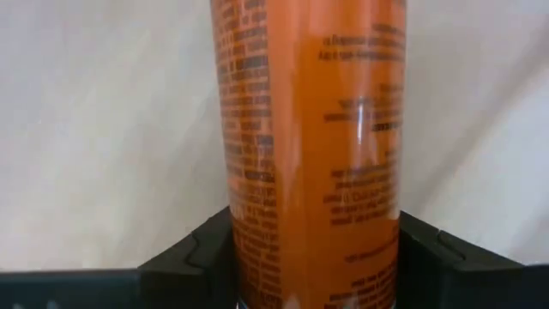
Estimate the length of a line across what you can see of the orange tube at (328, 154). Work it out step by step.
Actual span ≈ 4.2 cm
Endpoints: (226, 154), (397, 154)
Apparent span = 397 − 226 = 171 px
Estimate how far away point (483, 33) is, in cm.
11.7
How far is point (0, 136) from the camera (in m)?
0.122
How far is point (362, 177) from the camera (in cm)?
6.1
